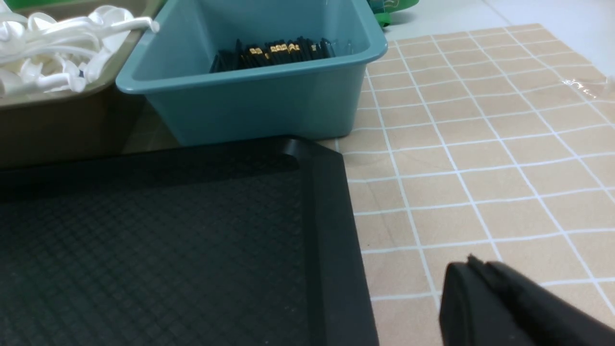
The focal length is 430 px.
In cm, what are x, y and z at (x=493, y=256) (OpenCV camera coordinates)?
(11.8, 5.1, 29.3)

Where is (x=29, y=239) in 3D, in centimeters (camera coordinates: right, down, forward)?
(-22.9, 4.6, 34.9)

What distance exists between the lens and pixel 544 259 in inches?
11.35

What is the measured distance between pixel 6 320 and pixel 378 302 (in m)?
0.246

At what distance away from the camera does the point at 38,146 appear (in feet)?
1.313

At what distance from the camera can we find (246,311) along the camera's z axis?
0.908 feet

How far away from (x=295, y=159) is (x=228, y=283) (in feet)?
0.465

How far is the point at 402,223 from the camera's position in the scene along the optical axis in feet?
1.072

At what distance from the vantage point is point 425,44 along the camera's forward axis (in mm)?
578

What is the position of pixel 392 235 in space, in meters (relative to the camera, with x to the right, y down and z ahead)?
(0.055, 0.040, 0.318)

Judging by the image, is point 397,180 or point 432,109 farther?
point 432,109

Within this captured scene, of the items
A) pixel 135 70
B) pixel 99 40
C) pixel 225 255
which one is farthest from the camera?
pixel 99 40

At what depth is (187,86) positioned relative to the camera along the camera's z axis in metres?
0.349

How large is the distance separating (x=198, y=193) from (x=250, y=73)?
0.111 m

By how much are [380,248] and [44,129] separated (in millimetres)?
308

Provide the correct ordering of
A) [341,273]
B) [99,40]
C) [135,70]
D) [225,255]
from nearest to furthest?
[341,273] → [225,255] → [135,70] → [99,40]

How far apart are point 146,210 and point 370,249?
19.0cm

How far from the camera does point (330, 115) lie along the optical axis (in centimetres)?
40.1

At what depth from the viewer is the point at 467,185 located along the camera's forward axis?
1.160 feet

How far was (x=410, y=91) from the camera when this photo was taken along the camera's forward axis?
484mm

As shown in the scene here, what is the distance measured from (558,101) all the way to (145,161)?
1.329 ft

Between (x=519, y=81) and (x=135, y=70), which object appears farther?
(x=519, y=81)

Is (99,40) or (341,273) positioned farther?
(99,40)
